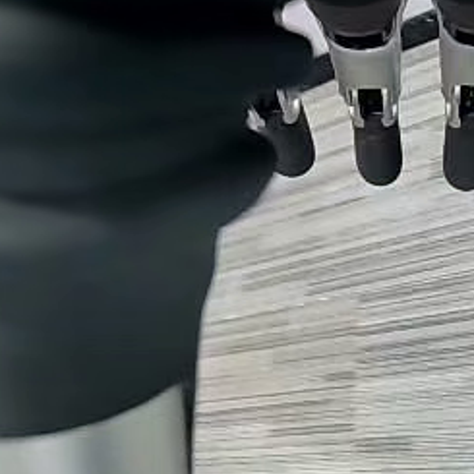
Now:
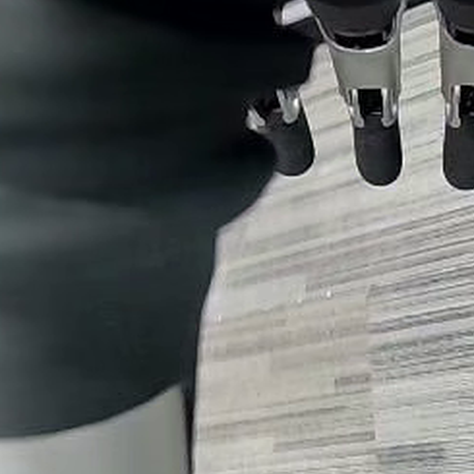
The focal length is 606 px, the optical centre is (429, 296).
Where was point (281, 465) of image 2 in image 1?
[272, 449]
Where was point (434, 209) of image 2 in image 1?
[420, 226]
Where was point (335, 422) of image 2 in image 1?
[321, 414]
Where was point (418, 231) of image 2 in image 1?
[406, 245]
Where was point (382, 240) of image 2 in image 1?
[374, 252]
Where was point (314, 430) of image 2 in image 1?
[303, 420]
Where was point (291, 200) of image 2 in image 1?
[301, 213]
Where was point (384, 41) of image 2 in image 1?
on the gripper
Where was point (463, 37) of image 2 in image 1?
on the gripper
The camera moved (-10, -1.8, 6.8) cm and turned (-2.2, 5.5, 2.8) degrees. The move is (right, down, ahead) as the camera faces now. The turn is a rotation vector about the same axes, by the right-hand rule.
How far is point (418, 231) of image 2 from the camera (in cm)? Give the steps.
Same point in image 1: (406, 245)
Lens distortion: small
Corrected for the turn = (406, 245) rotated by (2.2, -5.5, -2.8) degrees = (344, 224)
Shift in x = 344 − 418 = -74 px
Pixels from centre = 344 − 429 = -85 px
Depth = (focal length × move right − pixels from centre × move ahead) ÷ shift = (606 × (-10) − (-85) × 6.8) ÷ (-74) = (-6060 − (-578)) ÷ (-74) = -5482 ÷ (-74) = 74.1 cm
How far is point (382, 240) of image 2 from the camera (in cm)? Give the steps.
Same point in image 1: (374, 252)
Lens distortion: small
Corrected for the turn = (374, 252) rotated by (2.2, -5.5, -2.8) degrees = (312, 232)
Shift in x = 312 − 382 = -70 px
Pixels from centre = 312 − 429 = -117 px
Depth = (focal length × move right − pixels from centre × move ahead) ÷ shift = (606 × (-10) − (-117) × 6.8) ÷ (-70) = (-6060 − (-795.6)) ÷ (-70) = -5264.4 ÷ (-70) = 75.2 cm
